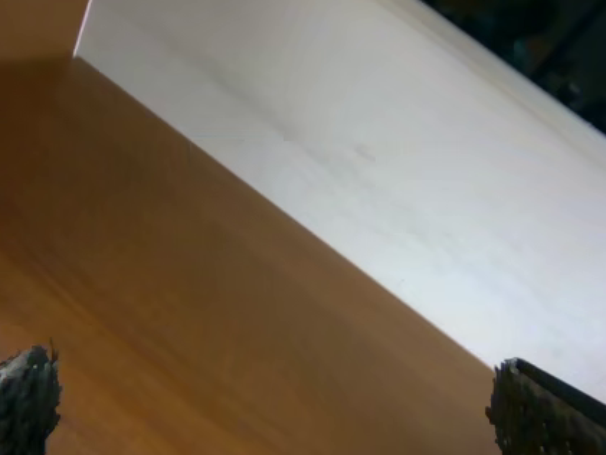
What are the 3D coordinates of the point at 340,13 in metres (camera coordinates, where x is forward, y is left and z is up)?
(0.663, -0.053, 0.306)

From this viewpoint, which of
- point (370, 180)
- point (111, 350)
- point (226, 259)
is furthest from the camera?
point (370, 180)

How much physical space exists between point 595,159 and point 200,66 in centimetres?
60.1

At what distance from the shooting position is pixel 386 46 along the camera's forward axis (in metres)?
0.66

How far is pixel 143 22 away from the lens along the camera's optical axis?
2.445 ft

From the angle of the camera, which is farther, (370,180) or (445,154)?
(370,180)

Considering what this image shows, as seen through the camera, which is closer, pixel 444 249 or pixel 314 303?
pixel 314 303

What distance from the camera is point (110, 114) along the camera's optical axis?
72.4 centimetres

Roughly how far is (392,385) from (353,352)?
0.223ft

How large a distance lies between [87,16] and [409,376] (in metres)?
0.78

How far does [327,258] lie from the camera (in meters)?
0.78

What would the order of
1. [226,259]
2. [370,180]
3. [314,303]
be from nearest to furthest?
[226,259]
[314,303]
[370,180]

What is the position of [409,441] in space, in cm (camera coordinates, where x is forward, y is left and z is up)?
(58.2, -13.0, -26.2)

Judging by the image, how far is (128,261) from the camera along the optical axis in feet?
1.74

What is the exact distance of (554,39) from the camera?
89.2cm

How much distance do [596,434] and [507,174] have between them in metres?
0.68

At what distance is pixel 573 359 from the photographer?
0.78 meters

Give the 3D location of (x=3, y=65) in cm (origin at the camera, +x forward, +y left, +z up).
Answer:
(65.7, 43.9, 23.7)

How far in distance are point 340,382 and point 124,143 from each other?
460 mm

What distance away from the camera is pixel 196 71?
754 millimetres

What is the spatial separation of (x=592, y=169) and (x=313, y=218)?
0.42 meters

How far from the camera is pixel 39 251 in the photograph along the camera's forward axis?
47.1 centimetres

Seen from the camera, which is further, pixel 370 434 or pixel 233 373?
pixel 370 434
